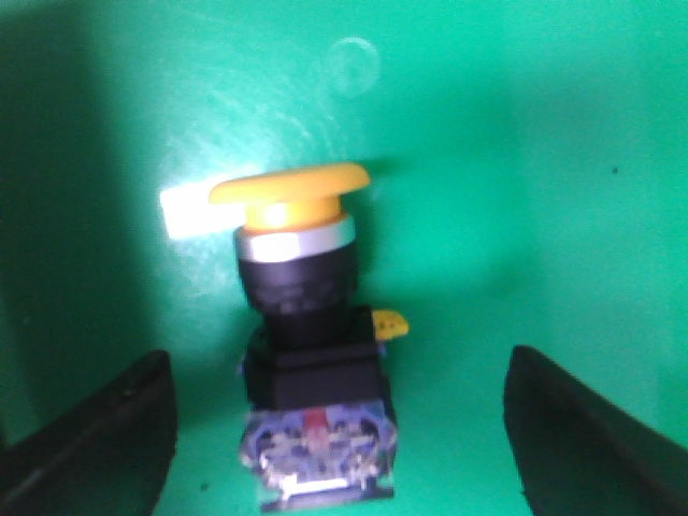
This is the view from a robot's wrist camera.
Determine whether the spot at (x=262, y=240) is positioned at a distance of less than 91 millimeters from the camera.
No
At what distance from the camera does the spot at (x=339, y=213) appear in mm?
124 millimeters
How far away from the viewer does the spot at (x=621, y=370) sit in mm?
159 millimeters
Ranking the spot at (x=620, y=432) and the spot at (x=604, y=326) by distance from the camera, which comes out farther?
The spot at (x=604, y=326)
